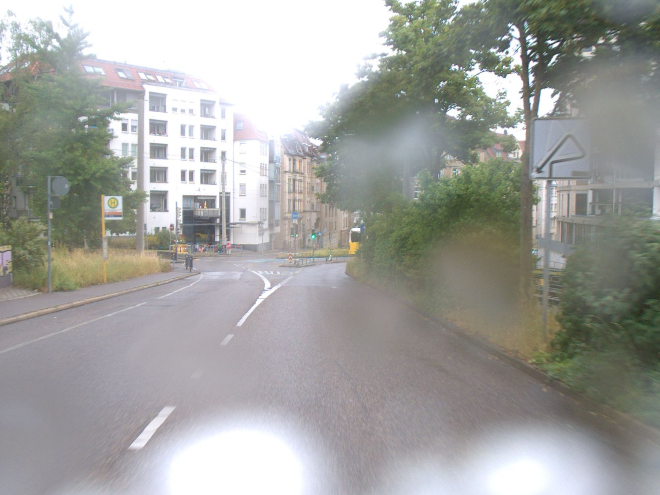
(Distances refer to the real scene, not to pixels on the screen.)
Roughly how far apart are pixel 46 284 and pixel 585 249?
17.9m

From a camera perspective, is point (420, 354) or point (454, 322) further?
point (454, 322)

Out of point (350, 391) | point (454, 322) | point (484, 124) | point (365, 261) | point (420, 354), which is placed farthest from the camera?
point (365, 261)

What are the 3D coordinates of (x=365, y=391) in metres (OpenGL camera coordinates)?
(0.41, -1.56, -7.73)

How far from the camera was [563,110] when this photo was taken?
12.4 m

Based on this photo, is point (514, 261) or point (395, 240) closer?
point (514, 261)

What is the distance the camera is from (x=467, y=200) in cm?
1507

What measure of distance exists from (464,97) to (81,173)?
72.3 feet

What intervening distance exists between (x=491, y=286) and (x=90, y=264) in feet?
55.8

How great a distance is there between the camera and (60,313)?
17.2 metres

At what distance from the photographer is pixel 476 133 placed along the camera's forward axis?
21.0m

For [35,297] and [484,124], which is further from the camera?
[484,124]

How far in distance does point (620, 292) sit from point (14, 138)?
44.6 m

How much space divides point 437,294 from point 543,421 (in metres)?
10.1

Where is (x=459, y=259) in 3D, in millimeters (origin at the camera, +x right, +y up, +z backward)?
(2854, -250, -14992)

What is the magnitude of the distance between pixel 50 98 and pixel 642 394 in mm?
35044

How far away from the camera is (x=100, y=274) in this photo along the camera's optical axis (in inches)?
1050

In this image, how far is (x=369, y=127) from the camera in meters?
20.6

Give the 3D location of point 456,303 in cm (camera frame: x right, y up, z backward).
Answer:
(272, -115, -1467)

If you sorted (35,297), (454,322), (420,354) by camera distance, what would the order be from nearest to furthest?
(420,354), (454,322), (35,297)

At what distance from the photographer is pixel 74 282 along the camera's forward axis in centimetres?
2392

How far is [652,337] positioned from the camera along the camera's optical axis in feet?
21.7

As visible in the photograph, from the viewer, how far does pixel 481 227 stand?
14.5 meters
